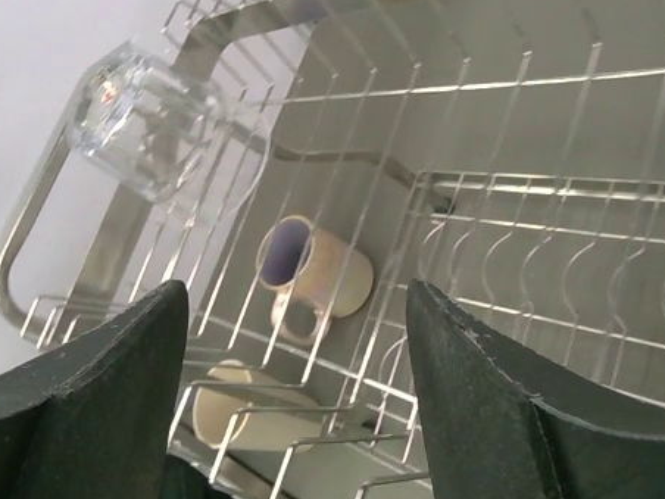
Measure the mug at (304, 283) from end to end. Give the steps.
Actual size ≈ 13.2 cm
Opposite edges: (258, 252), (351, 314)
Size in pixels = √((351 - 258)² + (314 - 252)²) = 112 px
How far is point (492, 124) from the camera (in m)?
0.67
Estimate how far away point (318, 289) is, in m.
0.63
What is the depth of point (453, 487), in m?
0.10
